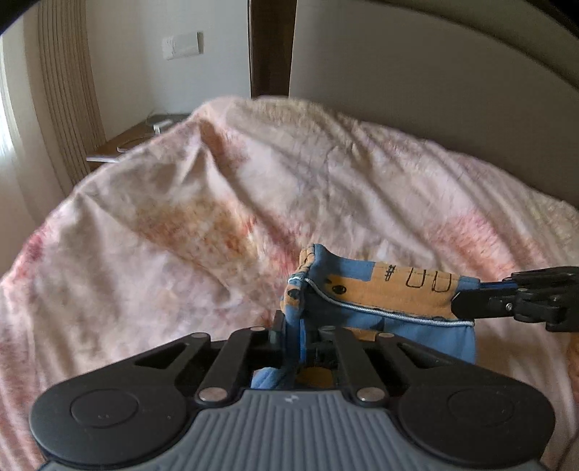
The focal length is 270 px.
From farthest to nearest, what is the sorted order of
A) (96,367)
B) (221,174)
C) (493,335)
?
(221,174)
(493,335)
(96,367)

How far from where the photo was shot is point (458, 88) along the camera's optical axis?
1.324 ft

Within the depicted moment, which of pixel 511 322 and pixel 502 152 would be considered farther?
pixel 502 152

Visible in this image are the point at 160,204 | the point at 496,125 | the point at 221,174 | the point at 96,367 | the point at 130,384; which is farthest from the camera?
the point at 496,125

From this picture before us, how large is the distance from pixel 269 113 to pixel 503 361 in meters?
0.49

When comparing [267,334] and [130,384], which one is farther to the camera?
[267,334]

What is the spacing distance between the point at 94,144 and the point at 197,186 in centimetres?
140.3

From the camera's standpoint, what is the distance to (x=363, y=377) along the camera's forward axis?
0.07 metres

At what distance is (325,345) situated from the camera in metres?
0.10

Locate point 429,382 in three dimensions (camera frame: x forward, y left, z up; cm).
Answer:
(6.0, -3.8, -3.7)

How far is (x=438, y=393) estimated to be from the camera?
0.181ft

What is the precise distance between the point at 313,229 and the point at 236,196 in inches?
3.61

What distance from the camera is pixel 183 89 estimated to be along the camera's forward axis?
2.959 feet

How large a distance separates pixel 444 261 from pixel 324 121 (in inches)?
12.20

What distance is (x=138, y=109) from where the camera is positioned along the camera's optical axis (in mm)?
1044

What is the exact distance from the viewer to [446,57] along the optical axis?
0.37 m

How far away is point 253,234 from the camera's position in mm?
261

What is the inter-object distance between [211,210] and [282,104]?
0.29 m

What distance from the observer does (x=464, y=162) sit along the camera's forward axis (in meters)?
0.42

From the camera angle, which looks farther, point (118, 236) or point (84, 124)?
point (84, 124)

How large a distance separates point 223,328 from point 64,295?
6.28 inches

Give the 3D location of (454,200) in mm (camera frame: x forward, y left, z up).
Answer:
(323, -227, 67)

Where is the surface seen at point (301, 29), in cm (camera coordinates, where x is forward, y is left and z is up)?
(47.0, -2.2, 50.8)
